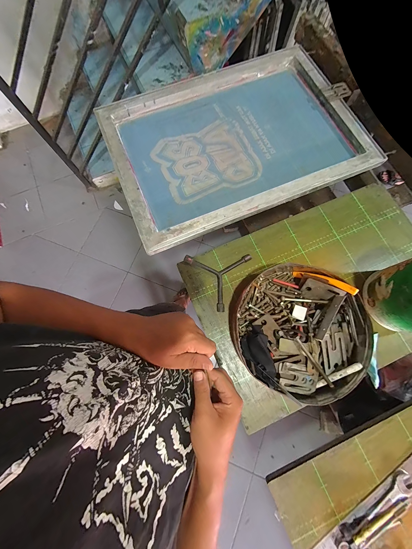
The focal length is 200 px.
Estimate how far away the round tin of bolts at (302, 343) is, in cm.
43.2
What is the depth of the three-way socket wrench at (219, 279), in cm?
49.1
